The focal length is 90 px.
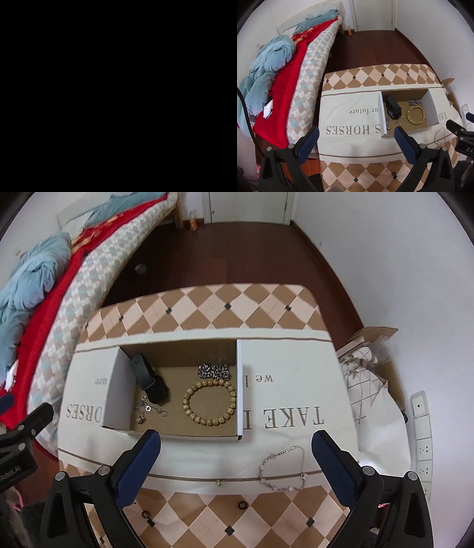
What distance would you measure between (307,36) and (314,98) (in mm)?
907

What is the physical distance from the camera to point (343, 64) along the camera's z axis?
43.09 inches

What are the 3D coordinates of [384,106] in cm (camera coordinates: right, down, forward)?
(9.5, 2.2, 29.7)

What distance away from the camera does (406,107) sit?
0.285 meters

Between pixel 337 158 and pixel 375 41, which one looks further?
pixel 375 41

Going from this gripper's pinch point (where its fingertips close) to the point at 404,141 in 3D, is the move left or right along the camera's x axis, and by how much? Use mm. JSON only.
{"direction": "right", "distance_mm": 51}

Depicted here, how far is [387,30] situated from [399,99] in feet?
7.039

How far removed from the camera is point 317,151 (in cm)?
32.0

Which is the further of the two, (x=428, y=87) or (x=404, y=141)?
(x=428, y=87)

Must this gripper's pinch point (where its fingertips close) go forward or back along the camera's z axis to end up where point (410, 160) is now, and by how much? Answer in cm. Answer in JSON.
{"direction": "back", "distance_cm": 7.1}

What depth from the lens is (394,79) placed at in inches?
13.57

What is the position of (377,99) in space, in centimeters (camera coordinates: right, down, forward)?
(7.4, -0.3, 31.6)

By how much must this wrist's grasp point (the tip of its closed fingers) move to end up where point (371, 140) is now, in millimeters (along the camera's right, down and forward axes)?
(46, 87, 125)

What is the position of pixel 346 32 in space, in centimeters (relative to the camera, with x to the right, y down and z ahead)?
(-21.0, -152.7, 161.0)

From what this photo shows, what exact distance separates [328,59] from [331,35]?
0.521 m

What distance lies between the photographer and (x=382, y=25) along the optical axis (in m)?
1.452

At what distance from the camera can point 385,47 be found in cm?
119.0

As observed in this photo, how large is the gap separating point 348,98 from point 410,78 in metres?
0.284

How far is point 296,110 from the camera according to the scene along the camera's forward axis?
0.315 metres

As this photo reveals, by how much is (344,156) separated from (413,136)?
0.231 meters

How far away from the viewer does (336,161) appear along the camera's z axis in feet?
0.765

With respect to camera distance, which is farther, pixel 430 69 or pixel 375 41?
pixel 375 41

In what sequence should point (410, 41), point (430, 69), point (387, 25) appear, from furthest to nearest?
1. point (387, 25)
2. point (410, 41)
3. point (430, 69)

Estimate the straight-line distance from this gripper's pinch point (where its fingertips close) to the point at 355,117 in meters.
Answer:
0.167

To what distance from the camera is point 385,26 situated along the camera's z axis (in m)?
1.465

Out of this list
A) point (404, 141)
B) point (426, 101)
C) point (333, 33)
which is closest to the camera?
point (404, 141)

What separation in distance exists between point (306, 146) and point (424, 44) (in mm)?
1491
